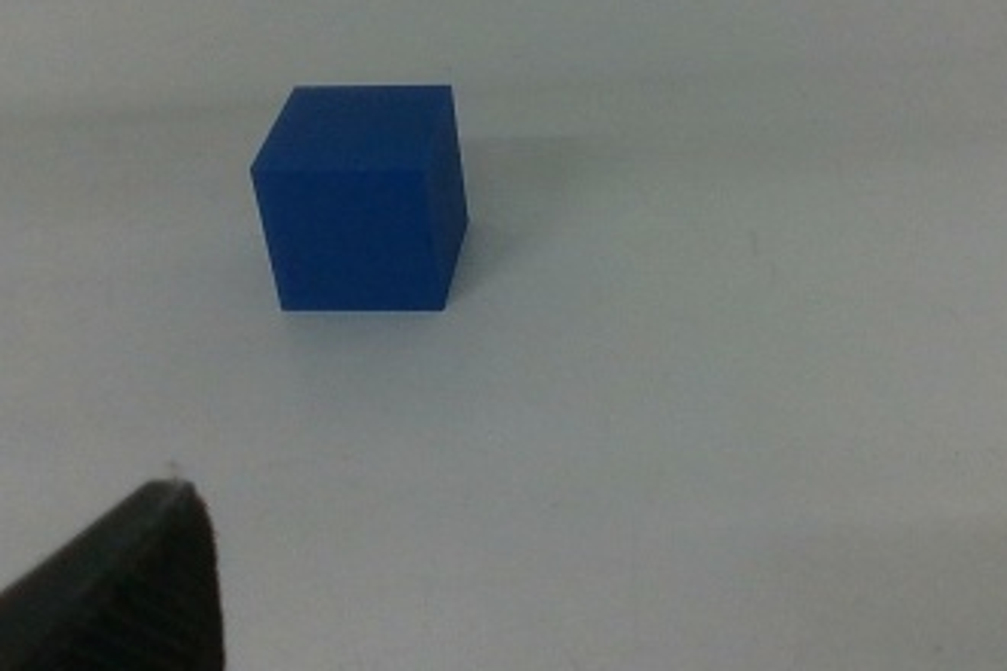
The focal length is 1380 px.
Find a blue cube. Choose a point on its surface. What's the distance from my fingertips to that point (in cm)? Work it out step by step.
Where the fingertips would meet: pixel (626, 598), depth ≈ 11.9 cm
Blue cube: pixel (361, 202), depth ≈ 38.9 cm
Forward = object depth - fingertip depth = 38.9 - 11.9 = 27.0 cm
Right of the fingertips ≈ -5.8 cm
Down from the fingertips ≈ -3.9 cm
Straight-line distance = sqrt(forward^2 + right^2 + down^2) = sqrt(27.0^2 + (-5.8)^2 + (-3.9)^2) = 27.9 cm
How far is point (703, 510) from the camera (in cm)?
33.7
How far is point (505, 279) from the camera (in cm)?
42.5
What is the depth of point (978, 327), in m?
0.391
